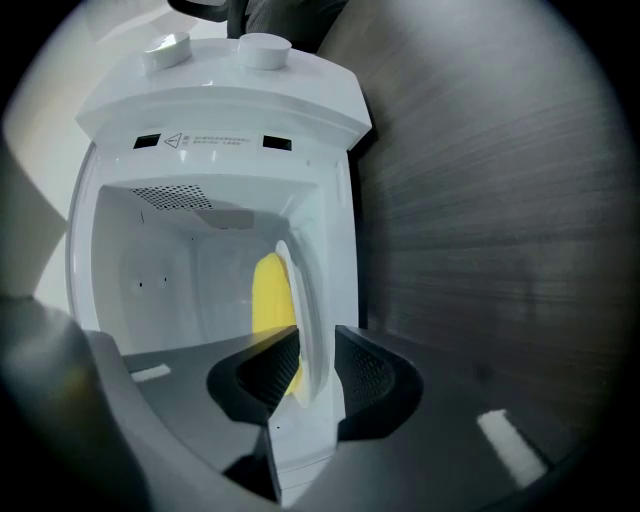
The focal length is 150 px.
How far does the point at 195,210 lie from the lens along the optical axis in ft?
0.43

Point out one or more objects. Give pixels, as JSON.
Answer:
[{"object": "white plate", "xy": [307, 345]}, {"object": "corn", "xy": [267, 291]}]

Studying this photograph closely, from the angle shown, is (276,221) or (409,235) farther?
(276,221)

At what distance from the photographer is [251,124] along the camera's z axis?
0.277 ft

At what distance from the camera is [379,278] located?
4.81 inches

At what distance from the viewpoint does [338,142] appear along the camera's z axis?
0.374 ft

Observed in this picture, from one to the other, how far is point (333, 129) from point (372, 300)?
0.15 metres

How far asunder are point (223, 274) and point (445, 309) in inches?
13.03

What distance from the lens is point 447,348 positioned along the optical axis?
69 mm

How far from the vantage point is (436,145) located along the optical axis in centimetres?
7.0

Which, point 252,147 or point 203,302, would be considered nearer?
point 252,147

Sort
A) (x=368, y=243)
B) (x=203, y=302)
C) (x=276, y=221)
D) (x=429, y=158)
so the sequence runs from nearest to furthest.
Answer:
1. (x=429, y=158)
2. (x=368, y=243)
3. (x=276, y=221)
4. (x=203, y=302)

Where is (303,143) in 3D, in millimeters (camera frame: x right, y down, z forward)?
(-14, -90, 107)

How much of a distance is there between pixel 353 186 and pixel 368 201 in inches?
1.16

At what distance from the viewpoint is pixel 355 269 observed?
0.12 metres

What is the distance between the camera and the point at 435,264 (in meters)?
0.08

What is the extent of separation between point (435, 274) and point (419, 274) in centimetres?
1.1

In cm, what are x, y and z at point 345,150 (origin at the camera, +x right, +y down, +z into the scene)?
(2.3, -9.5, 12.2)
